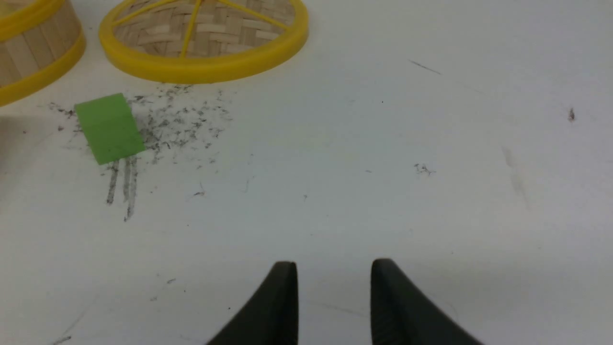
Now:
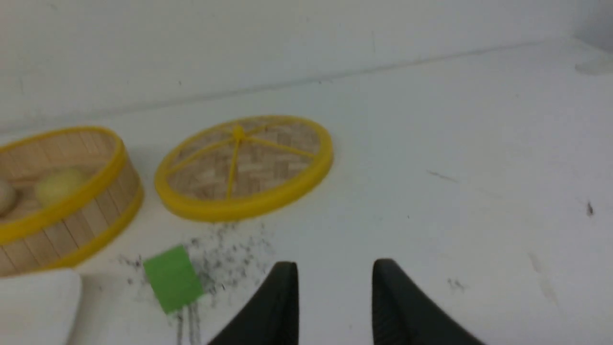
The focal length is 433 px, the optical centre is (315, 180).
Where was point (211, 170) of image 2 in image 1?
[166, 26]
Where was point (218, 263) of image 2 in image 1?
[165, 123]
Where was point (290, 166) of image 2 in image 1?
[258, 34]
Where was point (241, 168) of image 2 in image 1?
[201, 28]
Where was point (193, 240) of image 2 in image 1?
[138, 97]
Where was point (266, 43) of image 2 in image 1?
out of view
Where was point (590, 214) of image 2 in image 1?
[571, 120]
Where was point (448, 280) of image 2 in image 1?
[415, 164]
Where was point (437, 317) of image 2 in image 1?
on the gripper
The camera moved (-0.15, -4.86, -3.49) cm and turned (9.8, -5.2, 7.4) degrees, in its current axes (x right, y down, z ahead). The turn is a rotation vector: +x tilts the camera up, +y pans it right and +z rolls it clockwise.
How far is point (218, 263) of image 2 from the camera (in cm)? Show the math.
In image 1: (165, 123)
Lens distortion: small
Corrected for the turn = (165, 123) rotated by (-9.8, 5.2, -7.4) degrees = (207, 214)
Disparity in y = 214 - 263 = -49 px
Pixels from centre = 214 - 180 = 34 px
Depth = (focal length · move down - pixels from centre · move ahead) / disparity = (433 · (-4.86) - 34 · (-3.49)) / (-49) = (-2104.38 - (-118.66)) / (-49) = -1985.72 / (-49) = 40.5 cm
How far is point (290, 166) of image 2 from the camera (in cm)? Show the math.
In image 1: (258, 34)
Lens distortion: small
Corrected for the turn = (258, 34) rotated by (-9.8, 5.2, -7.4) degrees = (286, 119)
Disparity in y = 119 - 166 = -47 px
Pixels from centre = 119 - 180 = -61 px
Depth = (focal length · move down - pixels from centre · move ahead) / disparity = (433 · (-4.86) - (-61) · (-3.49)) / (-47) = (-2104.38 - 212.89) / (-47) = -2317.27 / (-47) = 49.3 cm
